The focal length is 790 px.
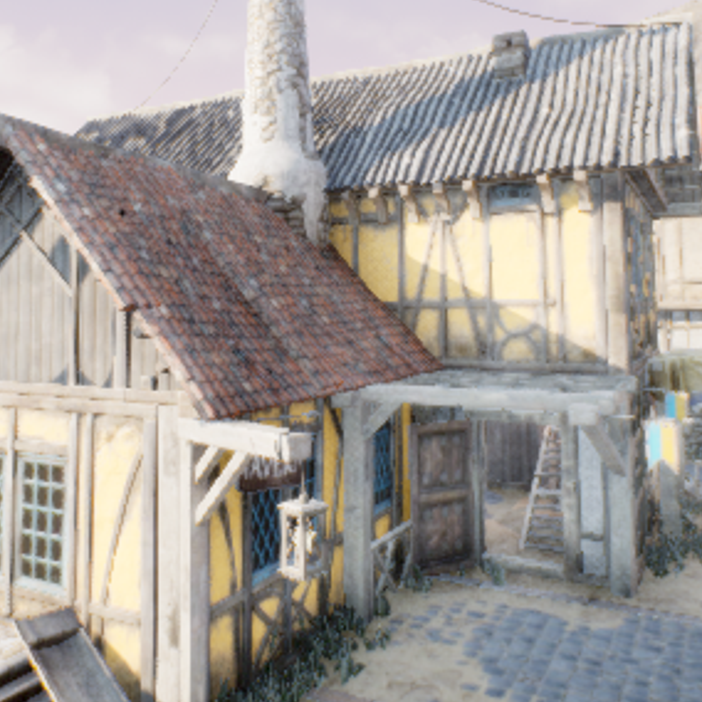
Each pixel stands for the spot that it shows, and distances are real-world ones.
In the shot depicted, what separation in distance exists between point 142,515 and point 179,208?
3876mm

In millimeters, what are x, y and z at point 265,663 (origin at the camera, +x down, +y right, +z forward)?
(3174, -948, 8660)

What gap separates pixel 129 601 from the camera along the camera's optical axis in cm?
752

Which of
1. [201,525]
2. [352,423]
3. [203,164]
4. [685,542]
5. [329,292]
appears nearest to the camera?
[201,525]

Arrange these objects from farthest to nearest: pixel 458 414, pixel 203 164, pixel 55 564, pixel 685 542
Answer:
1. pixel 203 164
2. pixel 685 542
3. pixel 458 414
4. pixel 55 564

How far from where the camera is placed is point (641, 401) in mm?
13748

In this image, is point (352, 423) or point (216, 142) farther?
point (216, 142)

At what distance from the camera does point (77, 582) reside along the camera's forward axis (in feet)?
25.5

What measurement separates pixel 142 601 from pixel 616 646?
5705mm

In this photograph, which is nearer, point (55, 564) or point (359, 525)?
point (55, 564)

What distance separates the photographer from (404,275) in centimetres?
1305

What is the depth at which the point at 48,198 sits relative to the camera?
285 inches

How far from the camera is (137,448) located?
7.42 metres

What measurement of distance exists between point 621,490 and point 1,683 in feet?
27.1

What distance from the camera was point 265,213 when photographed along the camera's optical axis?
478 inches

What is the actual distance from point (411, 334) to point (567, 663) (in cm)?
516

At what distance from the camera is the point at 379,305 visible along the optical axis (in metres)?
12.9

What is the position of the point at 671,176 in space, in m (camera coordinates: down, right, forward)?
(-3.64, 6.38, 16.61)

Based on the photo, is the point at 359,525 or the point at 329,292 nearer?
the point at 359,525

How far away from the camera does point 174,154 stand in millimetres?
15854

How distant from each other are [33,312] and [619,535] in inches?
330

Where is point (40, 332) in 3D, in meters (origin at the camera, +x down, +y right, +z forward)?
(-0.21, -3.23, 7.90)

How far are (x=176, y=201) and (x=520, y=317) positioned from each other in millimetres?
5637
